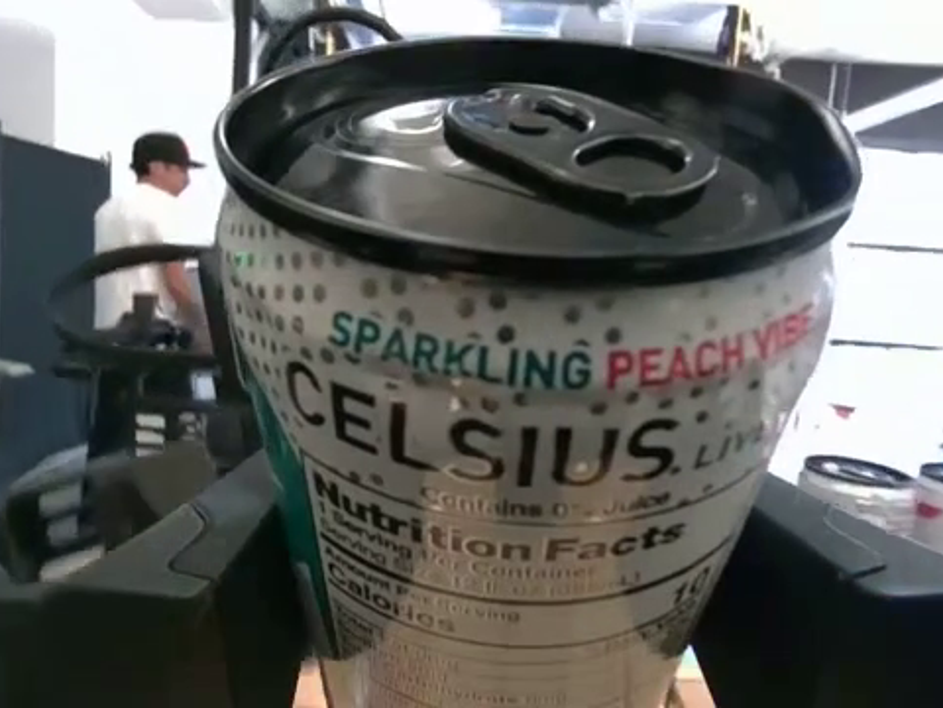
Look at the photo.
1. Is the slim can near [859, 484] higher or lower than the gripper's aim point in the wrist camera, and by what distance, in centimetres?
13.0 centimetres down
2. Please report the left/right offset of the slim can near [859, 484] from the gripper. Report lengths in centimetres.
20.9 centimetres right
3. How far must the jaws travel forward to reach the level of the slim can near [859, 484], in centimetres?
approximately 19.1 centimetres
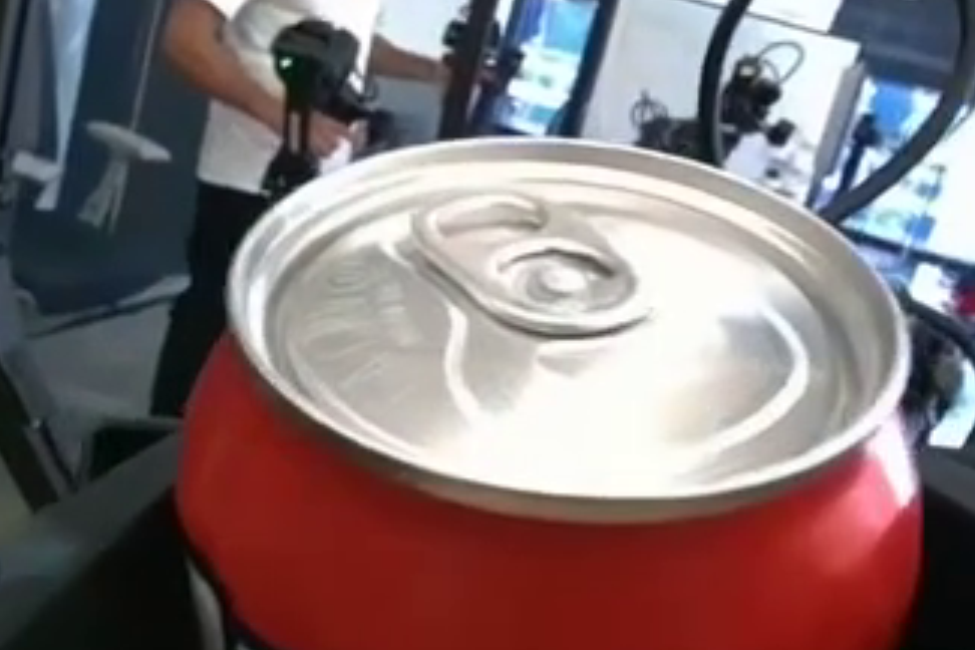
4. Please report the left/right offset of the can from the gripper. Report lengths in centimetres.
0.4 centimetres left
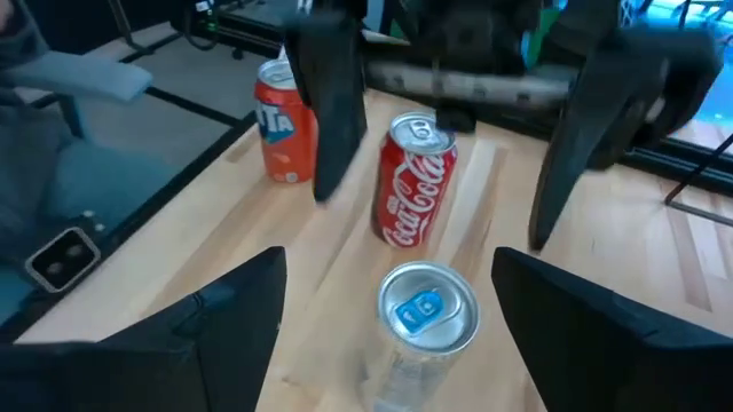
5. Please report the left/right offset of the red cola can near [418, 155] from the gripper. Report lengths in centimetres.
3.1 centimetres right
